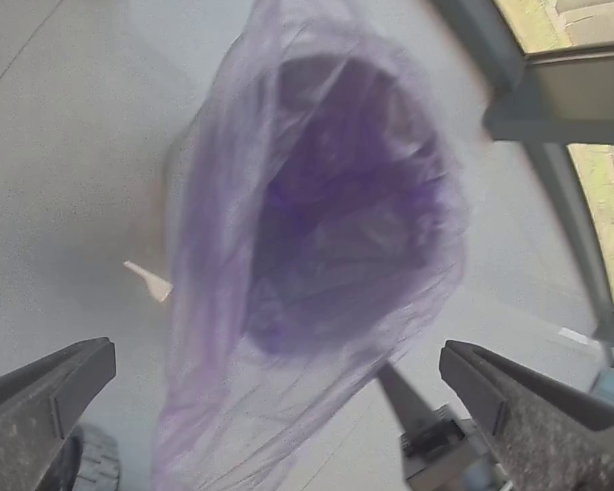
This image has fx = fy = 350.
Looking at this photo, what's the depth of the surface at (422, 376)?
Roughly 0.746 m
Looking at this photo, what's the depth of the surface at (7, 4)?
Roughly 0.235 m
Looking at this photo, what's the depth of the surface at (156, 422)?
Roughly 0.477 m
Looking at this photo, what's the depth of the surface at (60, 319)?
Roughly 0.371 m
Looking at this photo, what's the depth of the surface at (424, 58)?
Roughly 0.517 m
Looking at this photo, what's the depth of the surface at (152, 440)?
Roughly 0.481 m
